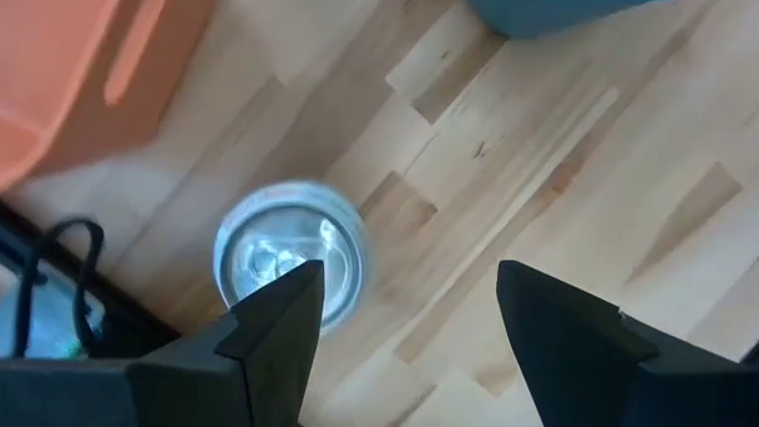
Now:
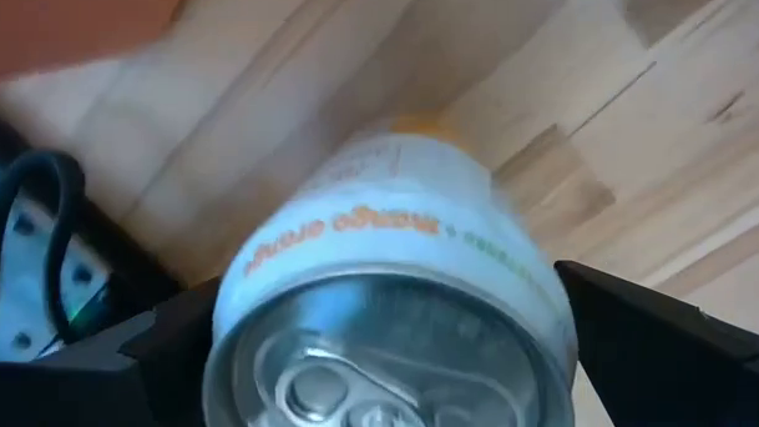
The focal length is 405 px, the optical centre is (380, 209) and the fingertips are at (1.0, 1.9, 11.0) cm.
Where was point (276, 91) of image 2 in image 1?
[220, 170]
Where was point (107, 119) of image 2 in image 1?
[100, 203]
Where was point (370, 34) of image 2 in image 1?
[278, 131]
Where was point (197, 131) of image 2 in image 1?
[166, 206]
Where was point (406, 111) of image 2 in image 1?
[304, 174]
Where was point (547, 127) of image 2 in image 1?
[388, 173]
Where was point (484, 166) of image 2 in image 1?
[356, 201]
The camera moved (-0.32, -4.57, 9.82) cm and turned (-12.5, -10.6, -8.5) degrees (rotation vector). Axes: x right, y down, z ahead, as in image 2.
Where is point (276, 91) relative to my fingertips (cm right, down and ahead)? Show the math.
Match in image 1: (220, 170)
Lens distortion: small
With the camera's turn undone = (220, 170) rotated by (12.5, 10.6, 8.5) degrees = (310, 64)
Disparity in x = 310 − 276 = 34 px
Pixels from centre = 310 − 380 = -70 px
Depth = (focal length × move right − pixels from centre × move ahead) / disparity = (405 × (-0.32) − (-70) × 9.82) / 34 = (-129.6 − (-687.4)) / 34 = 557.8 / 34 = 16.4 cm
Right of the camera = (x − centre x) × depth / focal length = (276 − 380) × 16.4 / 405 = -4.2 cm
Down from the camera = (y − centre y) × depth / focal length = (91 − 209) × 16.4 / 405 = -4.8 cm
Offset = (right, down, depth) − fingertips = (-4.2, -4.8, 16.4) − (1.0, 1.9, 11.0) = (-5.2, -6.7, 5.4) cm
Would closing now pinch that exact spot? no
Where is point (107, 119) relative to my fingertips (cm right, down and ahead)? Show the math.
Match in image 1: (100, 203)
Lens distortion: small
With the camera's turn undone = (100, 203) rotated by (12.5, 10.6, 8.5) degrees = (201, 84)
Disparity in x = 201 − 107 = 94 px
Pixels from centre = 201 − 380 = -179 px
Depth = (focal length × move right − pixels from centre × move ahead) / disparity = (405 × (-0.32) − (-179) × 9.82) / 94 = (-129.6 − (-1757.78)) / 94 = 1628.18 / 94 = 17.3 cm
Right of the camera = (x − centre x) × depth / focal length = (107 − 380) × 17.3 / 405 = -11.7 cm
Down from the camera = (y − centre y) × depth / focal length = (119 − 209) × 17.3 / 405 = -3.8 cm
Offset = (right, down, depth) − fingertips = (-11.7, -3.8, 17.3) − (1.0, 1.9, 11.0) = (-12.7, -5.7, 6.3) cm
Would closing now pinch that exact spot? no
